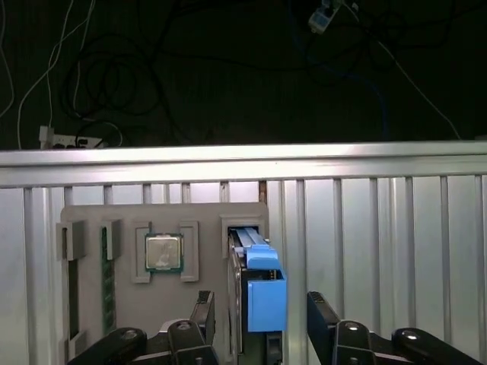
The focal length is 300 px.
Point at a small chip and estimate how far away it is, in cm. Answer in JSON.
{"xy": [163, 247], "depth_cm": 28.9}
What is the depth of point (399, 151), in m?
0.320
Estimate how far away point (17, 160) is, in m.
0.300
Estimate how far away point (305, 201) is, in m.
0.317
